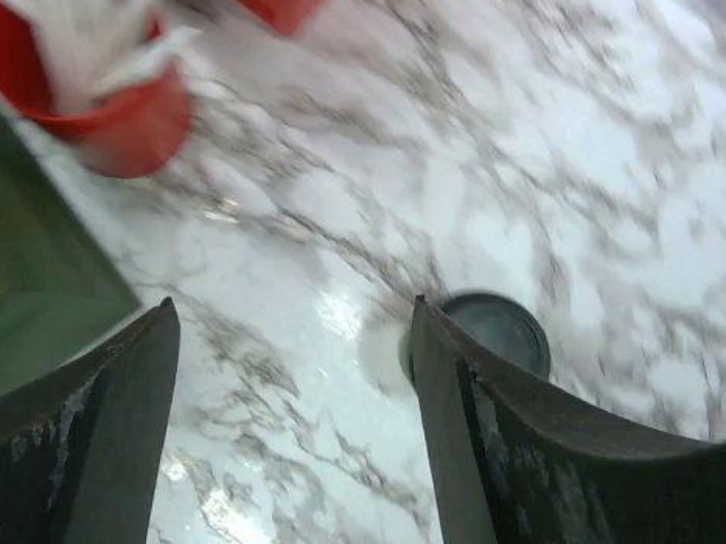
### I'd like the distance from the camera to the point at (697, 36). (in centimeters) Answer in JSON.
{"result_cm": 55.5}

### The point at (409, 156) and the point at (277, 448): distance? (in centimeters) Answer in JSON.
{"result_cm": 25.7}

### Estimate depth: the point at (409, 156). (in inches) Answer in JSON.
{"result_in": 19.9}

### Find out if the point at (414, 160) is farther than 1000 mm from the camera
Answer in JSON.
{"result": false}

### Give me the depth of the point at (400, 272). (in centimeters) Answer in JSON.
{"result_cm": 50.0}

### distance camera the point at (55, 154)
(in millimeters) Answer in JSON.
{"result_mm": 462}

